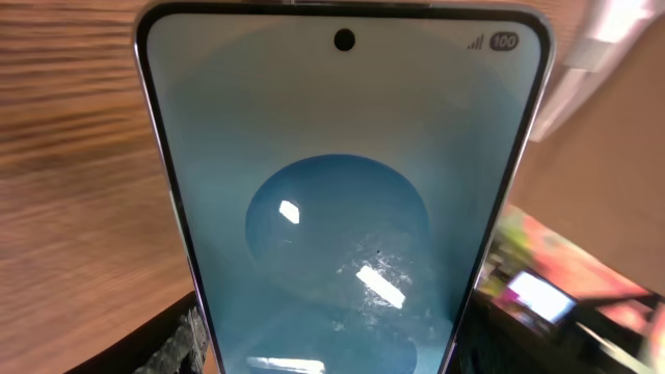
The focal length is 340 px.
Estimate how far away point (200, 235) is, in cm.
7.7
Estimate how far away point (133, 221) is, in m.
0.110
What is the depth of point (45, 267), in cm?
10.0
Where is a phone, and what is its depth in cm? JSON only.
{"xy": [343, 110], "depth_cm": 6.6}
